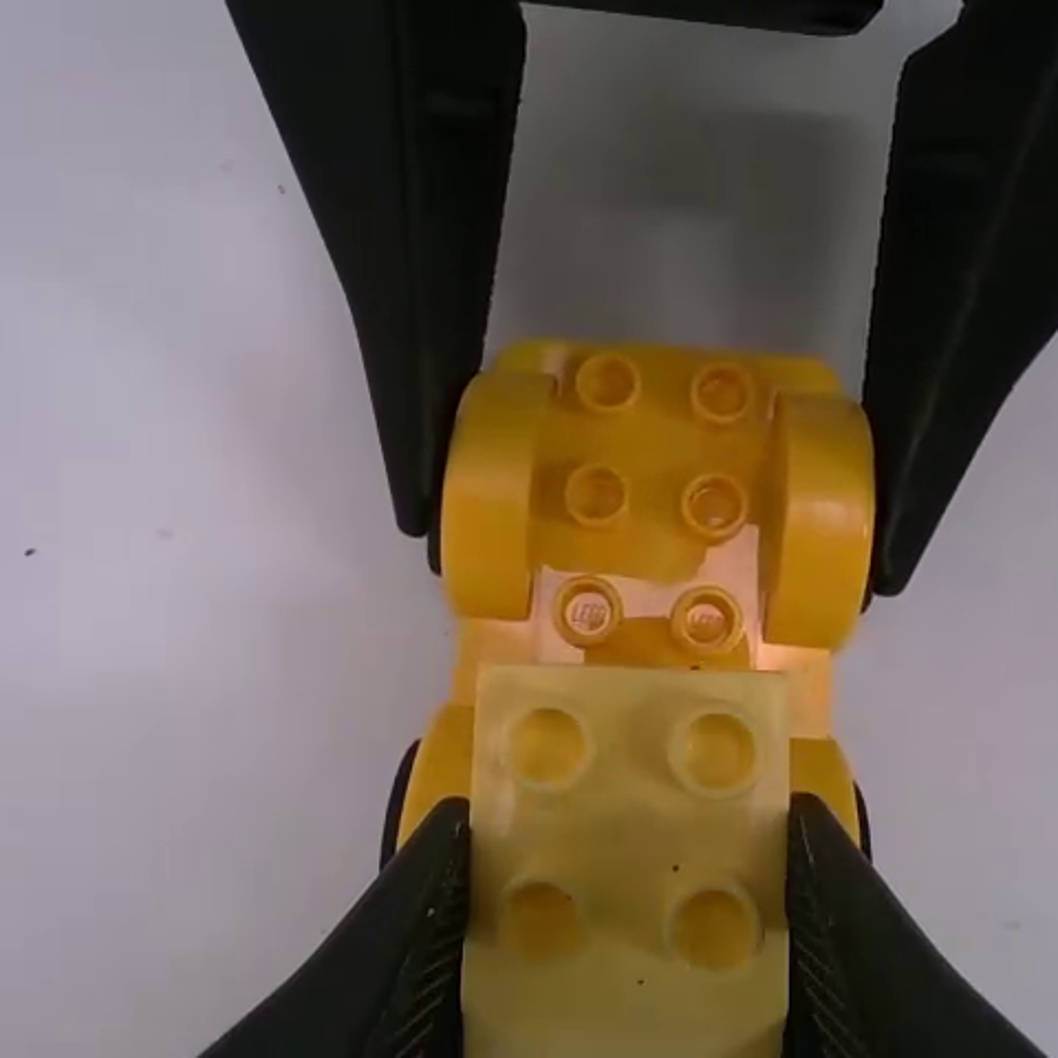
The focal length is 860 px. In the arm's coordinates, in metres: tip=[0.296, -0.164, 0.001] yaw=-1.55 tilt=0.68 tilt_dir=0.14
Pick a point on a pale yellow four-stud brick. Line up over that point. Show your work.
Pale yellow four-stud brick: pixel (633, 750)
Where the gripper would land: (611, 849)
Error right in the image ≈ 0.003 m
Error up in the image ≈ 0.011 m
Image right, in the arm's axes = (cos(yaw), sin(yaw)) = (cos(-1.55), sin(-1.55)) = (0.021, -1.000)
Image up, in the arm's axes = (-sin(yaw), cos(yaw)) = (1.000, 0.021)
Move = error right * image right + error up * image up = 0.003 * (0.021, -1.000) + 0.011 * (1.000, 0.021) = (0.011, -0.003) m
New position = tip + move = (0.296, -0.164) + (0.011, -0.003) = (0.307, -0.167) m
Distance to move = sqrt(0.011^2 + (-0.003)^2) = 0.011 m
Lined up already (within 0.02 m)? 0.011 < 0.02, so yes
